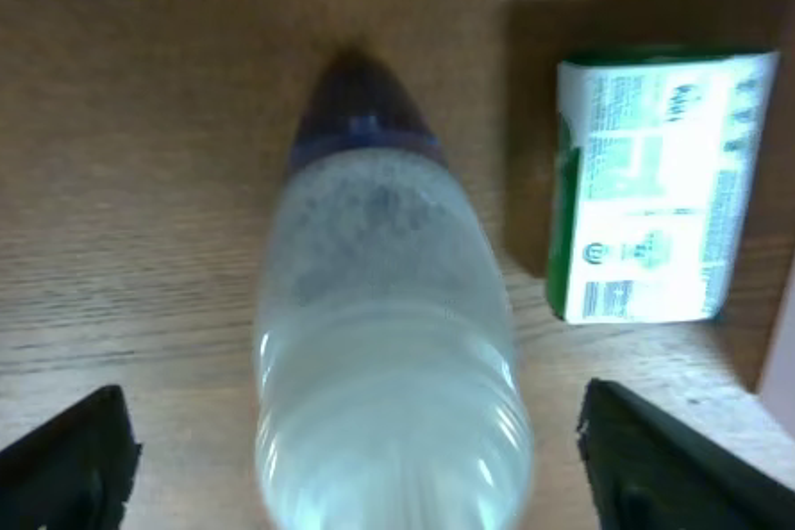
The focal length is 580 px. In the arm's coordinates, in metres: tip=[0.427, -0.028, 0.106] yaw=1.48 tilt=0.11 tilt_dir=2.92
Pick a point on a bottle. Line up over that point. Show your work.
Bottle: at (390, 316)
Where the gripper would land: (359, 415)
Error right in the image ≈ 0.004 m
Error up in the image ≈ 0.017 m
Image right, in the arm's axes = (cos(yaw), sin(yaw)) = (cos(1.48), sin(1.48)) = (0.091, 0.996)
Image up, in the arm's axes = (-sin(yaw), cos(yaw)) = (-0.996, 0.091)
Move = error right × image right + error up × image up = 0.004 × (0.091, 0.996) + 0.017 × (-0.996, 0.091) = (-0.017, 0.006) m
New position = tip + move = (0.427, -0.028) + (-0.017, 0.006) = (0.410, -0.022) m
Distance to move = √((-0.017)² + 0.006²) = 0.018 m
Lined up to begin with (within 0.02 m)? 0.018 < 0.02, so yes
